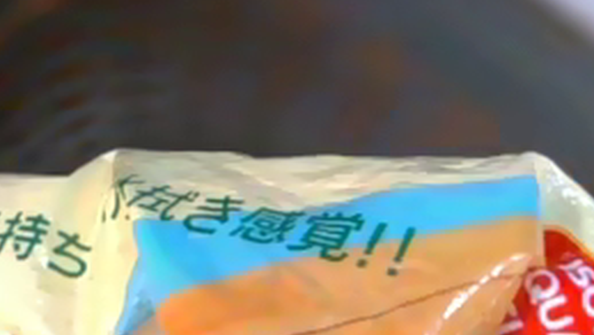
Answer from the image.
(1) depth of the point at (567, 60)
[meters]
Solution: 0.566 meters
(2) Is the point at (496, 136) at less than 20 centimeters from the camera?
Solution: no
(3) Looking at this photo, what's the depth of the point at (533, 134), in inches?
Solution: 21.1 inches
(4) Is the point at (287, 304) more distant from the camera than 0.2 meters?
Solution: no
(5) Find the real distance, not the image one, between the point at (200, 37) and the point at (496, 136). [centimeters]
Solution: 22.0 centimeters
